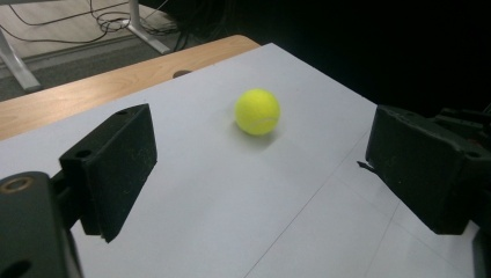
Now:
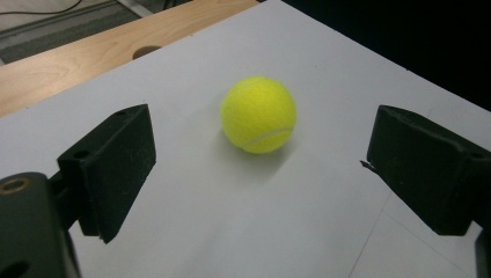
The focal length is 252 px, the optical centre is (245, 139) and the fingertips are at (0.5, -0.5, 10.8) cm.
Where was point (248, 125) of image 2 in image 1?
[250, 114]
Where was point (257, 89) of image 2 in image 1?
[257, 94]
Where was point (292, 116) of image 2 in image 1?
[277, 111]
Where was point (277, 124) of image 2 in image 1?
[267, 114]
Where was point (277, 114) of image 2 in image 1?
[268, 108]
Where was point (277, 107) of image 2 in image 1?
[268, 104]
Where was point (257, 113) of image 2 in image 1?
[256, 107]
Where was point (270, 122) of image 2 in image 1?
[263, 112]
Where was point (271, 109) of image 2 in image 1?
[264, 105]
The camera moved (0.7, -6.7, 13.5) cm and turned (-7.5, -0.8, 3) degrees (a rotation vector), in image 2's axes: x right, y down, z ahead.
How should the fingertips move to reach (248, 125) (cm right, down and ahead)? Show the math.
Match in image 1: (250, 114)
Lens distortion: small
Without the rotation = (250, 114) rotated by (7.5, 0.8, -3) degrees = (251, 80)
Parallax in y = 80 - 125 = -45 px
Pixels from centre = 80 - 139 = -59 px
Depth = (focal length · move down - pixels from centre · move ahead) / parallax = (252 · (-6.7) - (-59) · 13.5) / (-45) = (-1688.4 - (-796.5)) / (-45) = -891.9 / (-45) = 19.8 cm
Right of the camera = (x - centre x) · depth / focal length = (248 - 245) · 19.8 / 252 = 0.2 cm
Down from the camera = (y - centre y) · depth / focal length = (125 - 139) · 19.8 / 252 = -1.1 cm
From the fingertips = (right, down, depth) - fingertips = (0.2, -1.1, 19.8) - (0.5, -0.5, 10.8) = (-0.3, -0.6, 9.0) cm
Between the fingers? no
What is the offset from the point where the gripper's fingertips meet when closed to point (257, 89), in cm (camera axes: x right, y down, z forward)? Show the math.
Match in image 1: (257, 94)
Lens distortion: small
Without the rotation = (257, 94) rotated by (7.5, 0.8, -3) degrees = (258, 58)
Parallax in y = 58 - 89 = -31 px
Pixels from centre = 58 - 139 = -81 px
Depth = (focal length · move down - pixels from centre · move ahead) / parallax = (252 · (-6.7) - (-81) · 13.5) / (-31) = (-1688.4 - (-1093.5)) / (-31) = -594.9 / (-31) = 19.2 cm
Right of the camera = (x - centre x) · depth / focal length = (257 - 245) · 19.2 / 252 = 0.9 cm
Down from the camera = (y - centre y) · depth / focal length = (89 - 139) · 19.2 / 252 = -3.8 cm
From the fingertips = (right, down, depth) - fingertips = (0.9, -3.8, 19.2) - (0.5, -0.5, 10.8) = (0.4, -3.3, 8.4) cm
Between the fingers? no
